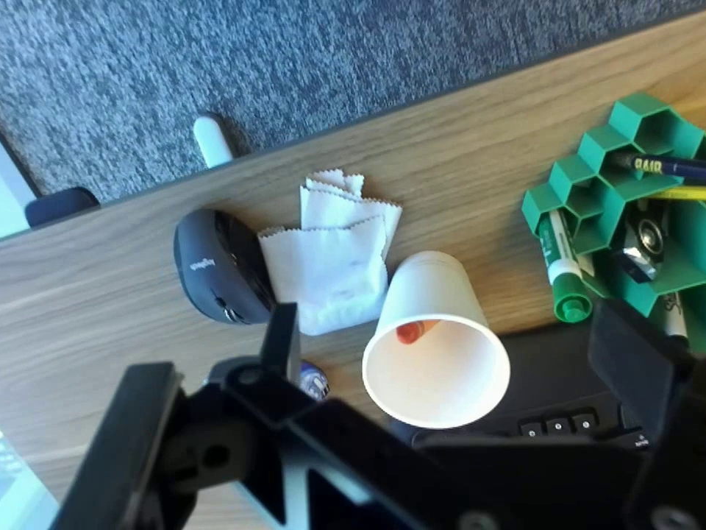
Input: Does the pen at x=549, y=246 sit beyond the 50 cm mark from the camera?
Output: no
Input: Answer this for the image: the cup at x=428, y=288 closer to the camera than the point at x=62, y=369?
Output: yes
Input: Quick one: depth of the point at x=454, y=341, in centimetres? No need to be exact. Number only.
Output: 36
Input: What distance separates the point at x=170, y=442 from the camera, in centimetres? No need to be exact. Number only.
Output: 10
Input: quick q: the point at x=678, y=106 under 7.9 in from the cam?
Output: no
